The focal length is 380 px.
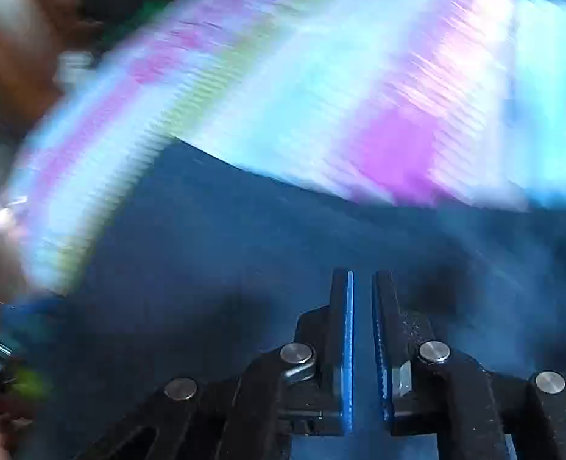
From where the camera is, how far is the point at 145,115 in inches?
14.94

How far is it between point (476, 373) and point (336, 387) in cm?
2.9

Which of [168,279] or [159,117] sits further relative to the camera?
[159,117]

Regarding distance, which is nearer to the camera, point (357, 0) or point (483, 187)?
point (483, 187)

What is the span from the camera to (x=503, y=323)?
13.2cm

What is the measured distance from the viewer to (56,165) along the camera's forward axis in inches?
16.31

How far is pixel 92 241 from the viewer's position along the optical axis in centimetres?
28.7

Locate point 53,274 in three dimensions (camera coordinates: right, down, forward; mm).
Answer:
(-207, 45, 290)

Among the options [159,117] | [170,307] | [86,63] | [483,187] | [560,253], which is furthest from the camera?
[86,63]

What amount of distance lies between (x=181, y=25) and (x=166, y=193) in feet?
1.365

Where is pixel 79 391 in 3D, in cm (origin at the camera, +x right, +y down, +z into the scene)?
(-13.7, 10.7, 20.5)

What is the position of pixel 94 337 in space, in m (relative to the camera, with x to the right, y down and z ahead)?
(-0.128, 0.074, 0.223)

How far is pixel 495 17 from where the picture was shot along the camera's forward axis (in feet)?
0.844

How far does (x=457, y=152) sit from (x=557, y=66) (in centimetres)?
11.9

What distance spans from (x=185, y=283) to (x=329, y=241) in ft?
0.292

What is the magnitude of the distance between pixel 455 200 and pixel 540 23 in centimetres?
21.2

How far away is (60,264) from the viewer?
0.292m

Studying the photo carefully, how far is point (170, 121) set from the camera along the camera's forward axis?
1.135 ft

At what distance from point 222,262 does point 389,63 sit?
0.666ft

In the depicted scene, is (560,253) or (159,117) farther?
(159,117)

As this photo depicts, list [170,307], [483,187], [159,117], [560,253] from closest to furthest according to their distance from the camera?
1. [560,253]
2. [483,187]
3. [170,307]
4. [159,117]

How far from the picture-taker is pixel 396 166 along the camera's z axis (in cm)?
21.5

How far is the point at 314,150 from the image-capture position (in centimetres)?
25.1
